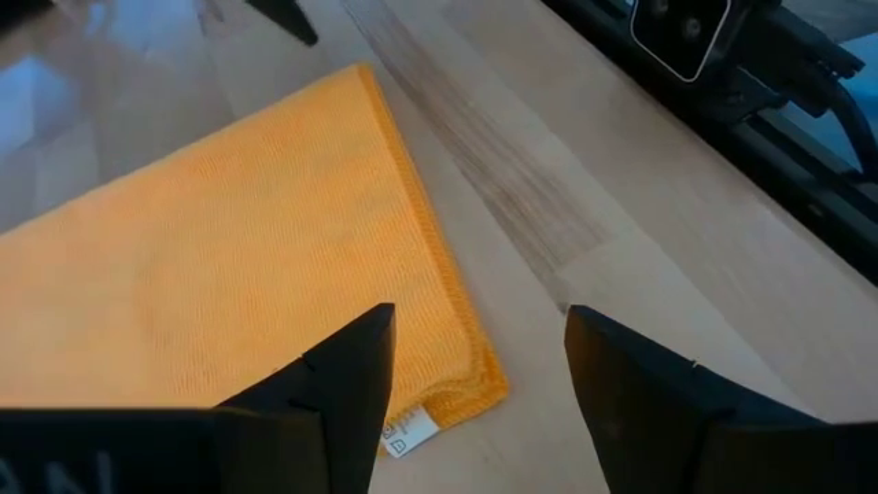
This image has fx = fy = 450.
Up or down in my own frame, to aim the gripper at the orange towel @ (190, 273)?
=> Down
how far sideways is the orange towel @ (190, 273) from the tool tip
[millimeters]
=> Left: 141 mm
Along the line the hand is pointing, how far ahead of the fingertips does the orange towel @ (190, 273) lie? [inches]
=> 4.4 in
